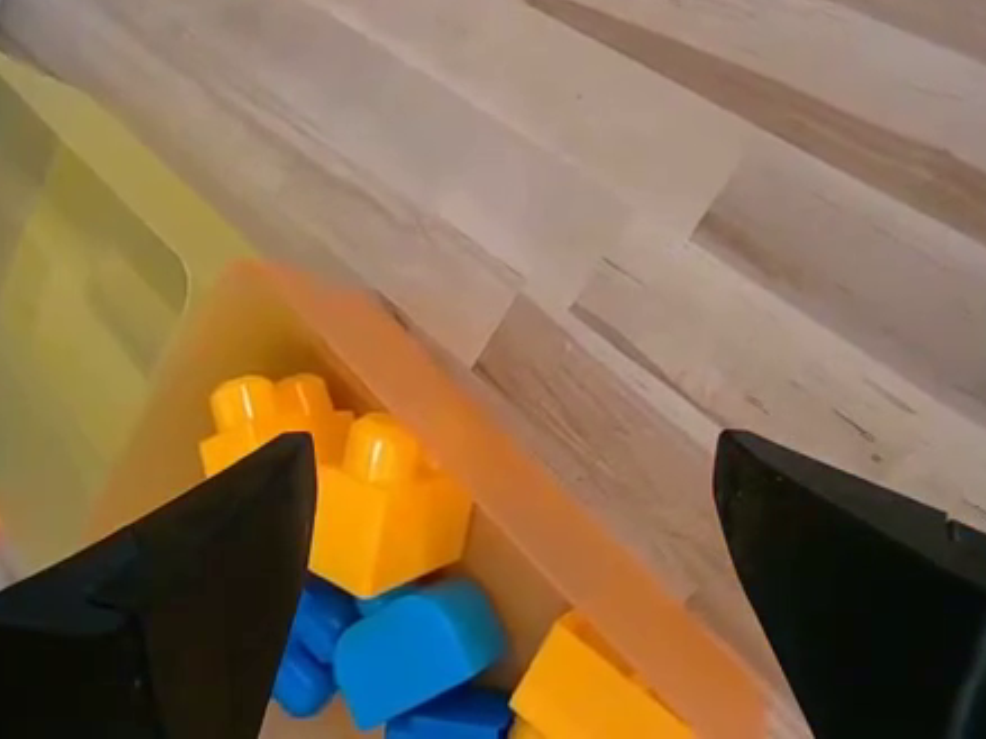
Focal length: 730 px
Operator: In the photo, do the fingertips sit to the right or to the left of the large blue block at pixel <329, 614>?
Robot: right
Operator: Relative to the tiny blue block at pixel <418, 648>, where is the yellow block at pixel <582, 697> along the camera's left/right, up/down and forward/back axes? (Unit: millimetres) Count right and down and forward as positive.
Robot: 55, 5, -27
